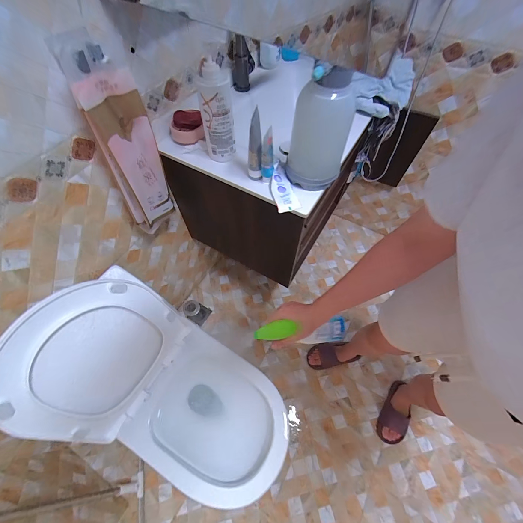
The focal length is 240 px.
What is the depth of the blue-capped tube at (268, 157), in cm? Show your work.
Opposite edges: (269, 127), (268, 182)
True size ≈ 12.7 cm
Size in pixels = √((269 − 268)² + (182 − 127)²) = 55 px
Depth = focal length × true size / size in pixels = 240 × 12.7 / 55 = 55.4 cm
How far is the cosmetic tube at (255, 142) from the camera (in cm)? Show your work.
Opposite edges: (255, 106), (255, 180)
True size ≈ 16.9 cm
Size in pixels = 180 − 106 = 74 px
Depth = focal length × true size / size in pixels = 240 × 16.9 / 74 = 54.8 cm
